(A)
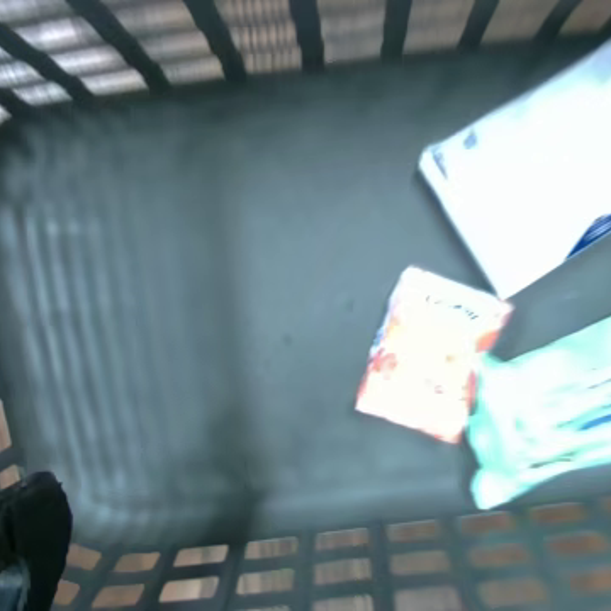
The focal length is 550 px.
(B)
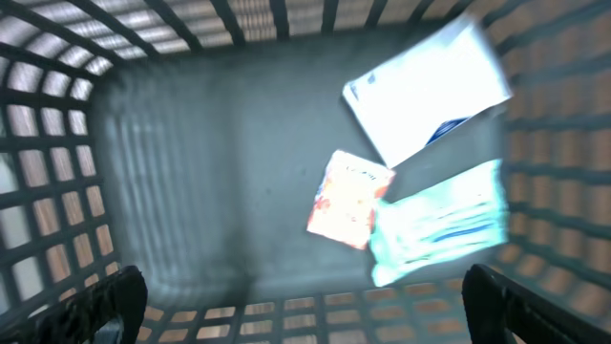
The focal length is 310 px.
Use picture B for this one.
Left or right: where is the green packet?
right
